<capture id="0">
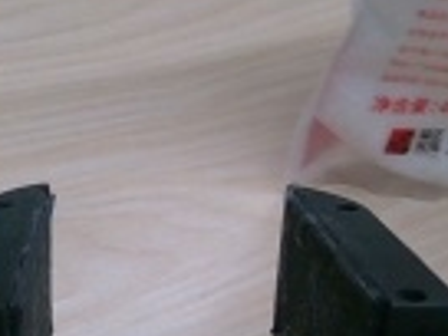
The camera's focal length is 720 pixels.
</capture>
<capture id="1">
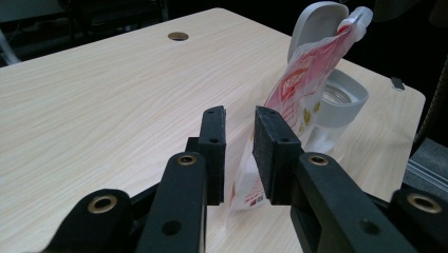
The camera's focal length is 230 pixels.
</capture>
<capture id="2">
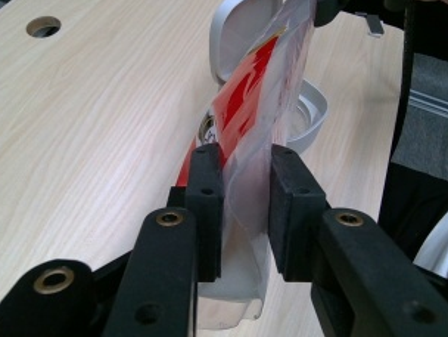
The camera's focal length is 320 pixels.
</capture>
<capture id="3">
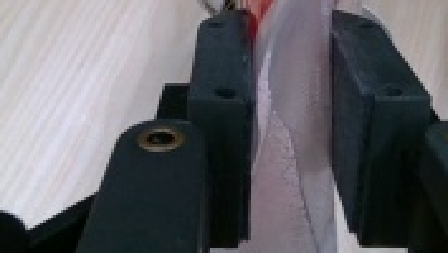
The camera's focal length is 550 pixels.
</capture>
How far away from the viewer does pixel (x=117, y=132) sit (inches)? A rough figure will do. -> Estimated at 15 inches.
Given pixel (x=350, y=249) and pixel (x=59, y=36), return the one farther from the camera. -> The more distant is pixel (x=59, y=36).
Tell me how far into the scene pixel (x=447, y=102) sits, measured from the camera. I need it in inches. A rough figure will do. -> 15 inches, roughly.
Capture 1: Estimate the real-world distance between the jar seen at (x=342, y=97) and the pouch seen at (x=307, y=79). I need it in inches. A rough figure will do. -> roughly 7 inches
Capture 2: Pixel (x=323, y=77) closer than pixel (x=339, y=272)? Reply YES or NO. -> NO
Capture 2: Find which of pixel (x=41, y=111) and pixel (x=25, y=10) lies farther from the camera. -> That would be pixel (x=25, y=10).
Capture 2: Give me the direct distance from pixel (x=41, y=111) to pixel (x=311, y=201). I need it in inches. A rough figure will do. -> They're about 16 inches apart.
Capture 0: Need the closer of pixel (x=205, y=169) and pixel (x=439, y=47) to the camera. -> Pretty sure it's pixel (x=439, y=47).
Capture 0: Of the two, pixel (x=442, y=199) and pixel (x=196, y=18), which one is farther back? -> Probably pixel (x=196, y=18).
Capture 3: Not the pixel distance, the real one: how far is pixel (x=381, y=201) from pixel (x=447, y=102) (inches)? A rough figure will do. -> Best guess: 13 inches.
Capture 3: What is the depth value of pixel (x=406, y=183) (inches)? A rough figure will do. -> About 3 inches from the camera.
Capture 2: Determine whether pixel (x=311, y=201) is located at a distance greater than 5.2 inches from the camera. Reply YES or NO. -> NO
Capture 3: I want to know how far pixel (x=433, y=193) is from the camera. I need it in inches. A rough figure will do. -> Pixel (x=433, y=193) sits about 3 inches away.
